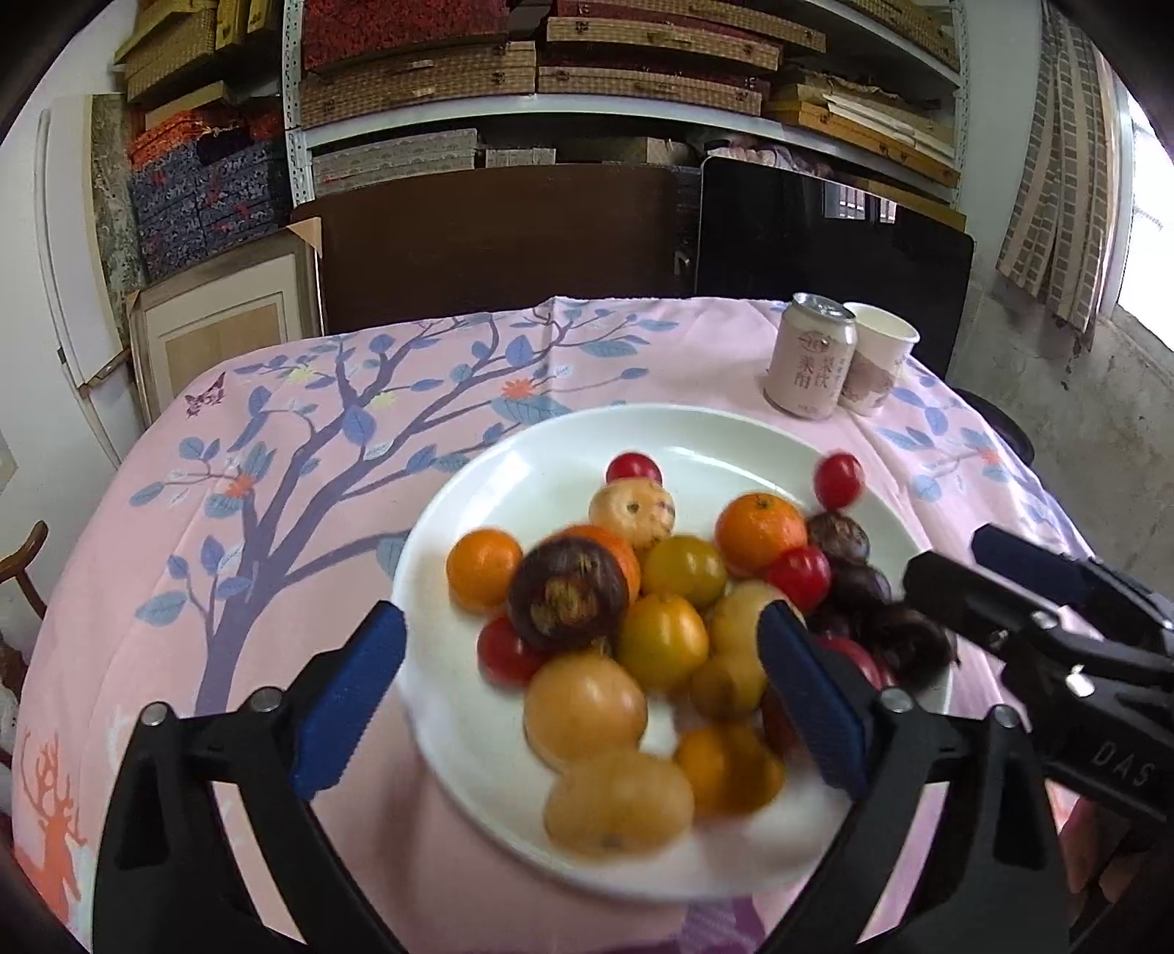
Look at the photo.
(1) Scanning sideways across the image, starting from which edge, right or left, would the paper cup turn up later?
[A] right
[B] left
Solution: B
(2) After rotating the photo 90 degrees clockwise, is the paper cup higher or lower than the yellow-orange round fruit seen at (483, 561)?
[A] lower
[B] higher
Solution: A
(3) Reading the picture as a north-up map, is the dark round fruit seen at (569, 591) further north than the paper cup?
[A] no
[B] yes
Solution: A
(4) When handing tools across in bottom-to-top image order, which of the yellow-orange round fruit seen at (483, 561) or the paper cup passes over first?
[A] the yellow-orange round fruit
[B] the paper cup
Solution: A
